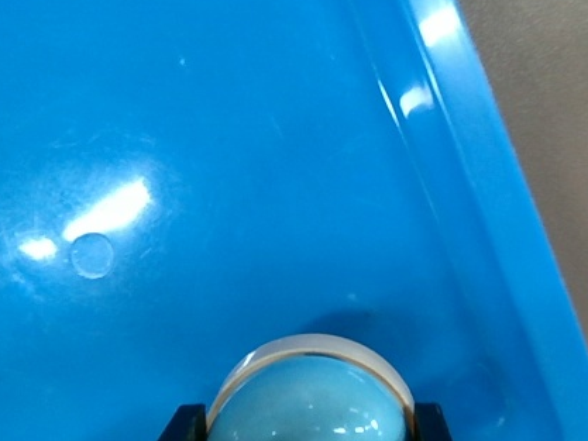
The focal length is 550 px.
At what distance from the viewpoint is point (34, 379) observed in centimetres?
20.3

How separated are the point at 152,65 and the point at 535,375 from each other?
0.153m

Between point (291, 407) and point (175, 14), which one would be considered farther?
point (175, 14)

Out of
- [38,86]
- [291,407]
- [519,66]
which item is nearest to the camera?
[291,407]

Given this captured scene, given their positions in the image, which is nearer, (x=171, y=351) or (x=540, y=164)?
(x=540, y=164)

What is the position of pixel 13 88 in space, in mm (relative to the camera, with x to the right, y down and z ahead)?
(-93, -44, 191)

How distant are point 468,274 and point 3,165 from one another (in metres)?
0.161

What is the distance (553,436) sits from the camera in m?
0.152

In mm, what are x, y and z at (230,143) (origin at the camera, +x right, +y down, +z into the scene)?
(-20, -25, 182)

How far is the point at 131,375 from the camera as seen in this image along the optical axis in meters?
0.197

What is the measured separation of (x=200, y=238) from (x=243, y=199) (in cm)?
2.0

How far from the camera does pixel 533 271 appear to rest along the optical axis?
0.143 m

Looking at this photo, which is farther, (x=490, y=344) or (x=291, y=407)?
(x=490, y=344)

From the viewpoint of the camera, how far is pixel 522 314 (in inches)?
5.71

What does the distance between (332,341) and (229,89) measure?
0.284 ft

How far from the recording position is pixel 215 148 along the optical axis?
183 millimetres

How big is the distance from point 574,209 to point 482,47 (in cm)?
6.0

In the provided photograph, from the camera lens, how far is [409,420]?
14.3cm

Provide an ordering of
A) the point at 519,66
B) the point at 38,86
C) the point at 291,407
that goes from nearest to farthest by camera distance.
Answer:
the point at 291,407 < the point at 519,66 < the point at 38,86

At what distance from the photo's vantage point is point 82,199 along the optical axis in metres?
0.192

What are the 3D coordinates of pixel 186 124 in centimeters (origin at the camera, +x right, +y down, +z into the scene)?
(-3.5, -3.1, 18.3)

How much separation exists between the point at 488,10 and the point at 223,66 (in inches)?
3.38

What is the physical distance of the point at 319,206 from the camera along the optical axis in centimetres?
18.0
